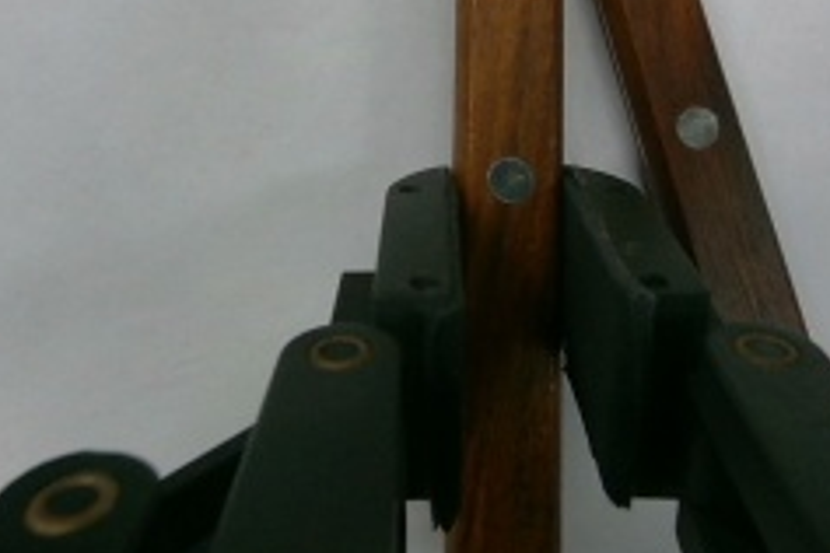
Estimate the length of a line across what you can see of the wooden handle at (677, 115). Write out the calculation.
Physical size ≈ 1.3 cm
Edges: (639, 128), (729, 99)
Size in the image = √((729 − 639)² + (128 − 99)²) = 95 px
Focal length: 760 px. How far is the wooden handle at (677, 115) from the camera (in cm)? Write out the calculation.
Distance from the camera = focal length × physical size / size in the image = 760 × 1.3 / 95 = 10.4 cm
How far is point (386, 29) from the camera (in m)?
0.116
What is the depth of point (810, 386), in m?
0.062
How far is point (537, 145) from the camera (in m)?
0.085
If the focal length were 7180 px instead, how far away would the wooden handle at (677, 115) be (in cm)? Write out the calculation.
Distance from the camera = focal length × physical size / size in the image = 7180 × 1.3 / 95 = 98.3 cm
